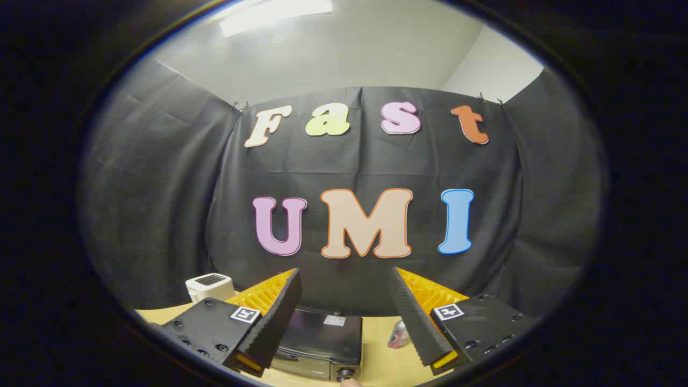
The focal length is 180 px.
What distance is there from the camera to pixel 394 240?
62.1 cm

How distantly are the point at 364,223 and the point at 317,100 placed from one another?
80.3 cm

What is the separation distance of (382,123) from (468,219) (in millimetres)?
607

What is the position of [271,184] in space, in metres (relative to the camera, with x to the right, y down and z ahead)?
(-0.356, -0.088, 0.759)

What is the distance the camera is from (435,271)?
1.925 feet

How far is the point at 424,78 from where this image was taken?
75.0cm

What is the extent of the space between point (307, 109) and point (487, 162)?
37.82 inches

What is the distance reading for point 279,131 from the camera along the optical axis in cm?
82.6

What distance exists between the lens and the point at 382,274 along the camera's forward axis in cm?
61.4

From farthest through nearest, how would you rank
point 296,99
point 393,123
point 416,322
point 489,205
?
point 296,99
point 393,123
point 489,205
point 416,322

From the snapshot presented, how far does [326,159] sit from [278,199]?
0.944ft

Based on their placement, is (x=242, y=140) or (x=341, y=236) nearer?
(x=341, y=236)

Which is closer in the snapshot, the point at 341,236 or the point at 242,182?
the point at 341,236

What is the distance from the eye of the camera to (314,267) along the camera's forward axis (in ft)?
2.146

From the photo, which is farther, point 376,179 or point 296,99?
point 296,99

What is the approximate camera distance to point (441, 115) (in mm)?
670

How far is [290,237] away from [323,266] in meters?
0.190

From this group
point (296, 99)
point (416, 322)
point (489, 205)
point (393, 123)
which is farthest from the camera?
point (296, 99)

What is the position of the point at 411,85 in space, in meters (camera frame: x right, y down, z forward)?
(0.405, -0.840, 0.828)

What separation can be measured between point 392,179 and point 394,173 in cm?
3.0

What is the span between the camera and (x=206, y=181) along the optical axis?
2.575 feet

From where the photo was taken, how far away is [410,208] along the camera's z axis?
2.070ft

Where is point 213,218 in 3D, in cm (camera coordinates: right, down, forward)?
(-78.0, 11.9, 79.5)
